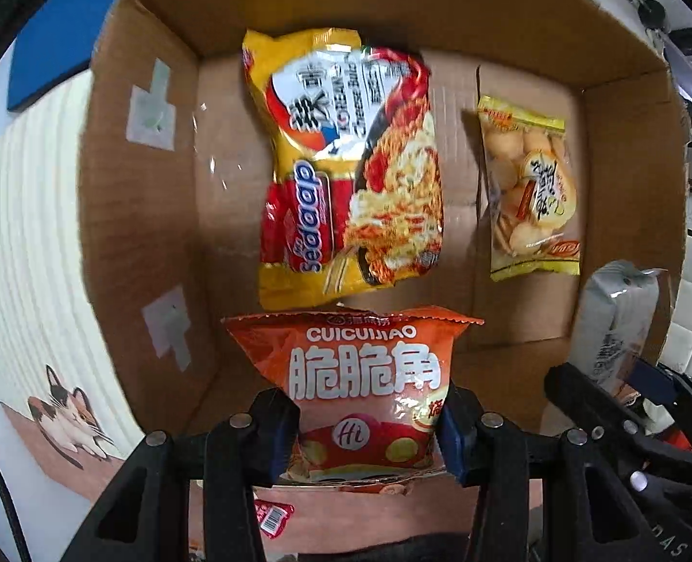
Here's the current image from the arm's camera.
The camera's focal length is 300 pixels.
- Is it pixel 258,339 or pixel 523,390 that's closer to the camera?
- When pixel 258,339 and pixel 523,390 are compared by distance to the camera, the closer is pixel 258,339.
- How far away from the viewer does pixel 236,227 sit?
- The distance from the camera to pixel 236,227 is 18.7 centimeters.
- Depth-wise, which is further back, pixel 467,286 or pixel 295,73?
- In terms of distance to the camera, between pixel 467,286 and pixel 295,73 the larger belongs to pixel 467,286.
- Now find how far pixel 236,227 is from pixel 258,339.
- In the real scene, pixel 258,339 and pixel 236,227 are separated by 12.1 centimeters, point to point.
- How much is the distance from pixel 523,390 to pixel 545,349?
- The distance separating pixel 523,390 and pixel 545,349 is roughly 6.7 centimeters.
- Nearer to camera: pixel 280,65, or pixel 545,349?
- In the depth comparison of pixel 280,65 and pixel 545,349, the closer one is pixel 280,65.
- How distant is pixel 280,65 from pixel 467,286?
- Measured point to point, pixel 467,286 and pixel 280,65 are 19.0 centimeters apart.
